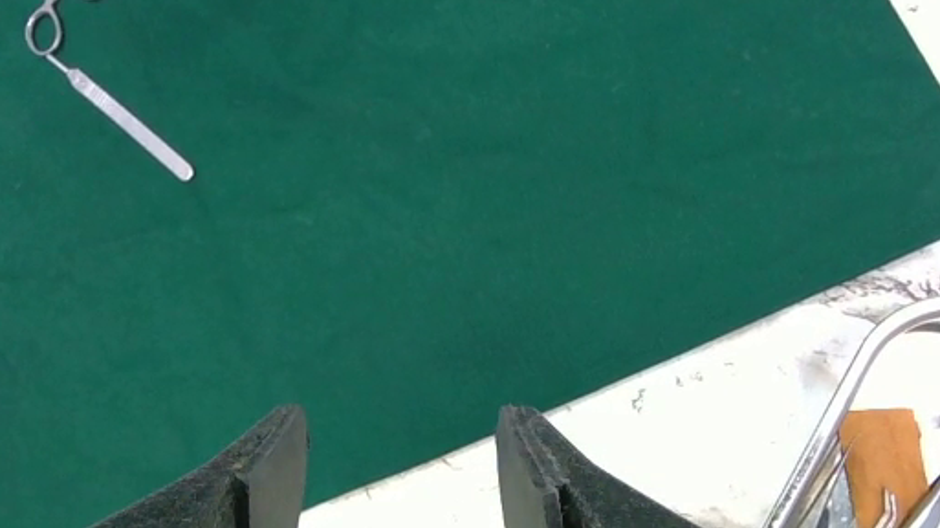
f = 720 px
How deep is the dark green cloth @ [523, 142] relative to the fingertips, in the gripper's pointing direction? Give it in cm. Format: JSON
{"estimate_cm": 17.3}
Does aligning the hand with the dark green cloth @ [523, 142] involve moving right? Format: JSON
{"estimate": true}
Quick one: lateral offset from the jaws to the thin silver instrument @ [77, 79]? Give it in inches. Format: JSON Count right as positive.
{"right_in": -7.2}
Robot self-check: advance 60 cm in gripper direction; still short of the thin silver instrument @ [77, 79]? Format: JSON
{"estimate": false}
